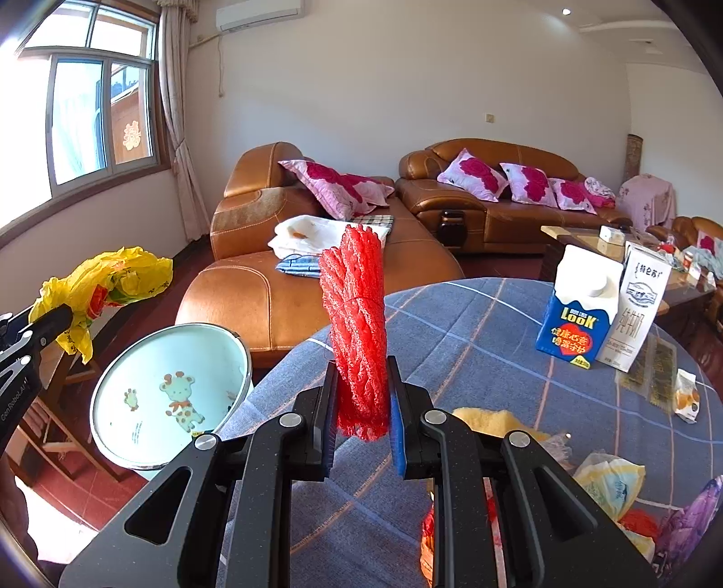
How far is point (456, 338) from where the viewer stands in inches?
10.63

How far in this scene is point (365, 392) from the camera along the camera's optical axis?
100 millimetres

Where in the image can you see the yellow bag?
[104, 285]

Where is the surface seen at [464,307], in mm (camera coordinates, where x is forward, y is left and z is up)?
(309, -124, -13)

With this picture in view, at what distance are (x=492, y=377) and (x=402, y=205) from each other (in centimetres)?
170.7

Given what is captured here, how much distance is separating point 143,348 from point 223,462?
0.349m

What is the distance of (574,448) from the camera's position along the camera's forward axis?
0.147 metres

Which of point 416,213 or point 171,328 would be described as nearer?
point 171,328

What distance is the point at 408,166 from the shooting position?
6.892 feet

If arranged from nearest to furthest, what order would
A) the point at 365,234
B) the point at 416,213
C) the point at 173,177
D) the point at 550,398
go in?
the point at 365,234 < the point at 550,398 < the point at 416,213 < the point at 173,177

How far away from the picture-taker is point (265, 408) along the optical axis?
0.203m

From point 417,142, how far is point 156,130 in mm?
2354

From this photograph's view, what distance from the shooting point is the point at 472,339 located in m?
0.266

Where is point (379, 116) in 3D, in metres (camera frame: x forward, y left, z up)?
(2.108, -0.193, 1.601)

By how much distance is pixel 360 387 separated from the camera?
0.101 m

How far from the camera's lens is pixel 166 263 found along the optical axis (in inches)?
6.46

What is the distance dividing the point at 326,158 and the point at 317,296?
1.928m

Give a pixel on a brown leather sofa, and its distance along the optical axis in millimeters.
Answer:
[280,289], 844 millimeters

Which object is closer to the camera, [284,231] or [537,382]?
[537,382]

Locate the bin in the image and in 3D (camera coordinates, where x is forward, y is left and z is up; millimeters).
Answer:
[167,393], at (333, 288, -147)

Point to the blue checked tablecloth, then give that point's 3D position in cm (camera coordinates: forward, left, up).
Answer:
[474, 343], at (26.2, -11.8, -4.7)
